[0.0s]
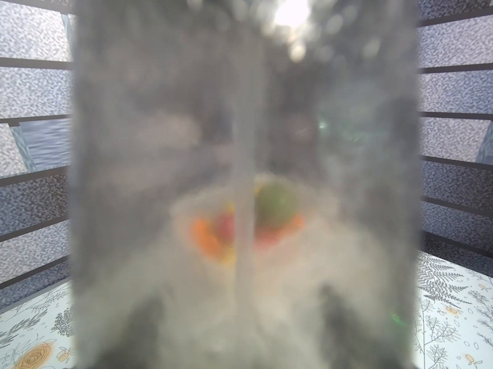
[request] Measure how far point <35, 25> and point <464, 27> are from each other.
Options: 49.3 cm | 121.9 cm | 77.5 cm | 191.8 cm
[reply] 77.5 cm
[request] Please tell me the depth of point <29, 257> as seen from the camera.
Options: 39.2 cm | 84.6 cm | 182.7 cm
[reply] 39.2 cm
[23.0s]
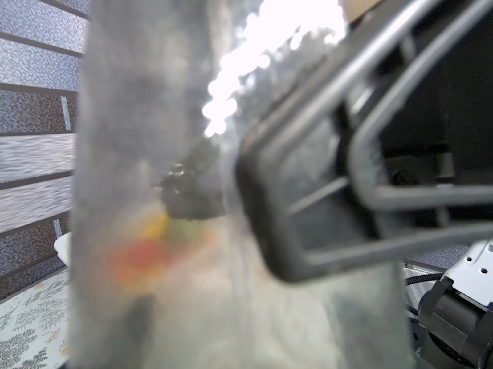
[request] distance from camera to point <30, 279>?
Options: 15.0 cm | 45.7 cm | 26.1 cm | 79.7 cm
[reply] 45.7 cm
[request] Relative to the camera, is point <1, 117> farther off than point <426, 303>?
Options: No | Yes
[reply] Yes
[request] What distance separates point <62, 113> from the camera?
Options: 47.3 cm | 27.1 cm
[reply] 47.3 cm
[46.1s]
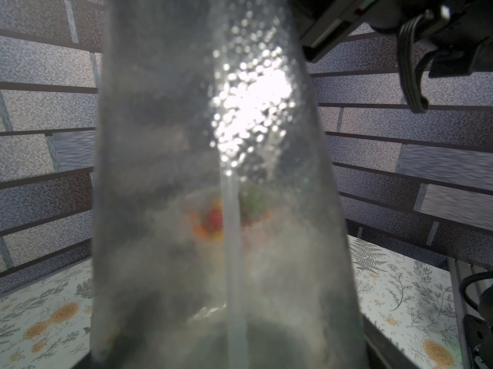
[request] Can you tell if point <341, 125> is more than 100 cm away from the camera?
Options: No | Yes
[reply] No
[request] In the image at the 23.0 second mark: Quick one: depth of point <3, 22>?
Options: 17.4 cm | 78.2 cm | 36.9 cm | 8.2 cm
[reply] 36.9 cm
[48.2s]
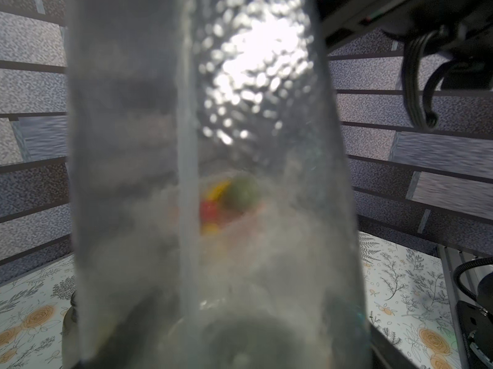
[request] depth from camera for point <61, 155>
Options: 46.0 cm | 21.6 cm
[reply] 46.0 cm
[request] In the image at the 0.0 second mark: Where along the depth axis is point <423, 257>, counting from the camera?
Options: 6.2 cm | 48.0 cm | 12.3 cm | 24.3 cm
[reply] 48.0 cm
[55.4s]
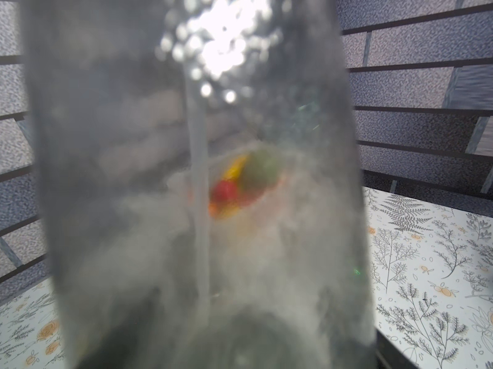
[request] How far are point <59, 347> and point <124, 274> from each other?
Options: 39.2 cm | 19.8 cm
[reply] 39.2 cm
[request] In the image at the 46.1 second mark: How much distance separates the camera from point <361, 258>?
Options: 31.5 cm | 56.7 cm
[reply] 56.7 cm
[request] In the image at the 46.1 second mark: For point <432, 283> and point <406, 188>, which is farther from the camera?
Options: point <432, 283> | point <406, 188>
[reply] point <406, 188>
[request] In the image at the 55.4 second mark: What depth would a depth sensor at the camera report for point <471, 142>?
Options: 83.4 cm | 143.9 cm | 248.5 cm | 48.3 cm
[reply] 48.3 cm
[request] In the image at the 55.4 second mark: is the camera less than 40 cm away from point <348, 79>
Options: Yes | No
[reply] No
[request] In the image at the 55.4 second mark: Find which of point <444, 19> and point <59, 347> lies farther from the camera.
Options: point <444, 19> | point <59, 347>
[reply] point <444, 19>
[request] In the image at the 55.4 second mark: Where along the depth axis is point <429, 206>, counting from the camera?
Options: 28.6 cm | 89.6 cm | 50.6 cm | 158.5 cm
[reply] 50.6 cm
